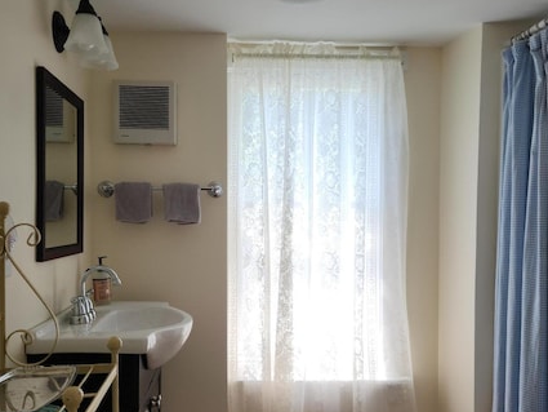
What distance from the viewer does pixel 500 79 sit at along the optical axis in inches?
92.7

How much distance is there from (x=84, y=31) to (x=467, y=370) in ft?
6.93

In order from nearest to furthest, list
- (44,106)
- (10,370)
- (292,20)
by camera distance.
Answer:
(10,370) < (44,106) < (292,20)

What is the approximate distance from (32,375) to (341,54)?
200 centimetres

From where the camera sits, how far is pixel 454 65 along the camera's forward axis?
2608 mm

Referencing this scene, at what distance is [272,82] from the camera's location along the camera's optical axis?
8.36 ft

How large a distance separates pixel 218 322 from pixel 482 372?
3.95 feet

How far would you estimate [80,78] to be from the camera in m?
2.30

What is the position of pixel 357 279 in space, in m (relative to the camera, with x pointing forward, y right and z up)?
(2.53, 0.40, -0.36)

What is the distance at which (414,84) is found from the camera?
2714 millimetres

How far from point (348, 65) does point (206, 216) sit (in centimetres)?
101

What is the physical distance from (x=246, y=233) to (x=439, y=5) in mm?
1265

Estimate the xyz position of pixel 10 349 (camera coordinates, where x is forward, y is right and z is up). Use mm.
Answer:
(1536, -812, -441)

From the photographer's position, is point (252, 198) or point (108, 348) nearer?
point (108, 348)

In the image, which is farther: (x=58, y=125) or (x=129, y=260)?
(x=129, y=260)

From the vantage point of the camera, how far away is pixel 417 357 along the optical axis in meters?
2.68

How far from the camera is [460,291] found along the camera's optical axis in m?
2.46

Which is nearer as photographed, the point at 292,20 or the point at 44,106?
the point at 44,106

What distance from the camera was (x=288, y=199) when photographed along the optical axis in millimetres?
2490

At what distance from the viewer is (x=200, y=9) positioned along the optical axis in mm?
2195

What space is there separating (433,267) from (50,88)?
197cm

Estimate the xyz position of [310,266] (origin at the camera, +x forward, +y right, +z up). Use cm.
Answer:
(252, 17, -29)

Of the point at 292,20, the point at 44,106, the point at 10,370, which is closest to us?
the point at 10,370
